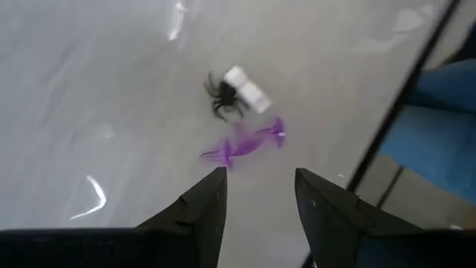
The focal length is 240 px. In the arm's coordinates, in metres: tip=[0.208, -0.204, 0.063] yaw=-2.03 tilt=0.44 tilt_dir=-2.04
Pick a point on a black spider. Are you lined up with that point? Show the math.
Black spider: at (223, 97)
Going straight down, the gripper lands at: (213, 133)
Gap right in the image ≈ 0.008 m
Gap up in the image ≈ 0.025 m
Image right, in the arm's axes = (cos(yaw), sin(yaw)) = (cos(-2.03), sin(-2.03)) = (-0.443, -0.896)
Image up, in the arm's axes = (-sin(yaw), cos(yaw)) = (0.896, -0.443)
Move = gap right × image right + gap up × image up = 0.008 × (-0.443, -0.896) + 0.025 × (0.896, -0.443) = (0.019, -0.018) m
Goal = tip + move = (0.208, -0.204) + (0.019, -0.018) = (0.227, -0.222) m
Distance to move = √(0.019² + (-0.018)²) = 0.026 m
Lined up (within 0.02 m)? 0.026 ≥ 0.02, so no
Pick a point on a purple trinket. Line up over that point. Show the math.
Purple trinket: at (244, 144)
Going straight down, the gripper lands at: (213, 133)
Gap right in the image ≈ 0.024 m
Gap up in the image ≈ -0.013 m
Image right, in the arm's axes = (cos(yaw), sin(yaw)) = (cos(-2.03), sin(-2.03)) = (-0.443, -0.896)
Image up, in the arm's axes = (-sin(yaw), cos(yaw)) = (0.896, -0.443)
Move = gap right × image right + gap up × image up = 0.024 × (-0.443, -0.896) + (-0.013) × (0.896, -0.443) = (-0.022, -0.016) m
Goal = tip + move = (0.208, -0.204) + (-0.022, -0.016) = (0.186, -0.220) m
Distance to move = √((-0.022)² + (-0.016)²) = 0.027 m
Lined up before the move (within 0.02 m)? 0.027 ≥ 0.02, so no
